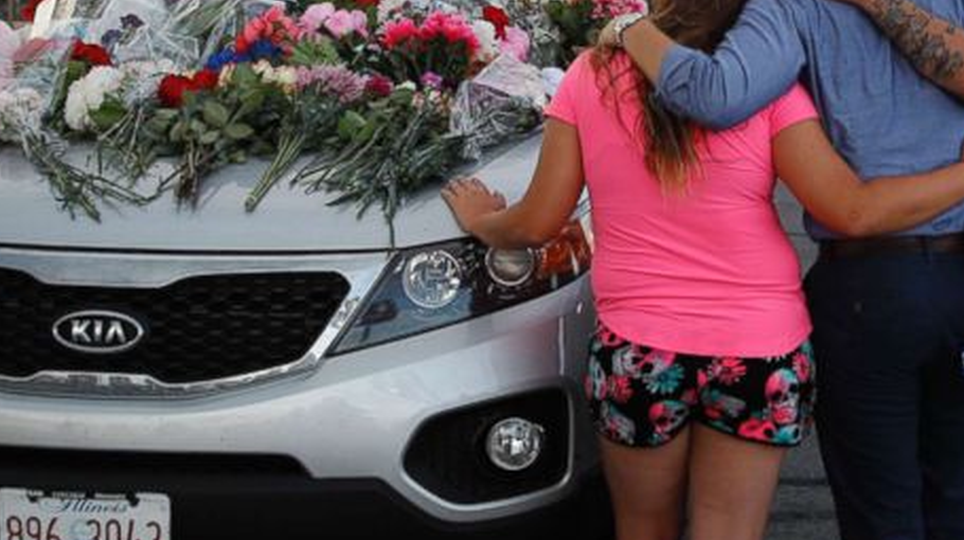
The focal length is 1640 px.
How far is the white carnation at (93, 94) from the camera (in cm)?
351.0
